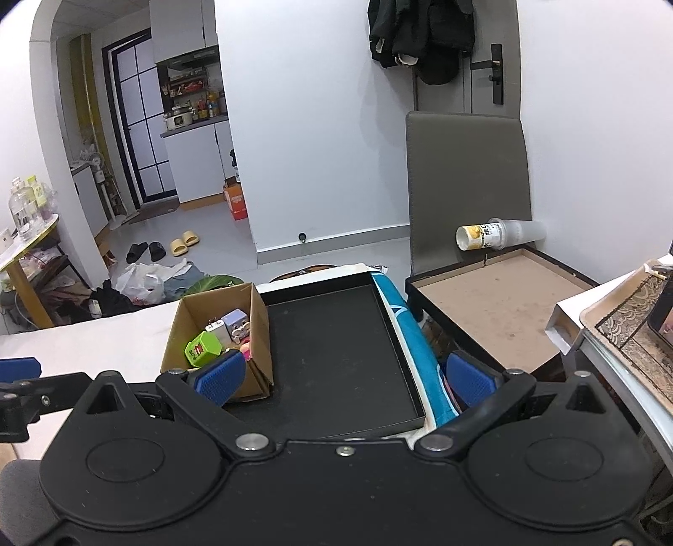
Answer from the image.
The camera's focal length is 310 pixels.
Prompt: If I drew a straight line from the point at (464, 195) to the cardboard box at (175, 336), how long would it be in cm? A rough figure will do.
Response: Around 77 cm.

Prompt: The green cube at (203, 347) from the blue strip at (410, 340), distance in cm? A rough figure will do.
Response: My estimate is 37 cm.

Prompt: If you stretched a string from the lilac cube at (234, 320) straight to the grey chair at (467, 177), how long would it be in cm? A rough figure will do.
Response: They're about 68 cm apart.

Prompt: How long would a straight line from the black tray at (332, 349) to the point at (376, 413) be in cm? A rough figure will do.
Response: Close to 16 cm.

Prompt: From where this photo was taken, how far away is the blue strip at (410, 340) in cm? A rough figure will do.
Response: I'd say 54 cm.

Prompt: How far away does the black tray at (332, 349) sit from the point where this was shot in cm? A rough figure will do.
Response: The black tray at (332, 349) sits about 56 cm away.

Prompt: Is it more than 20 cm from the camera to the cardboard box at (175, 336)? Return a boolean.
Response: True

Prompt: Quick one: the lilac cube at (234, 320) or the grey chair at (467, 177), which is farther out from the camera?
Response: Looks like the grey chair.

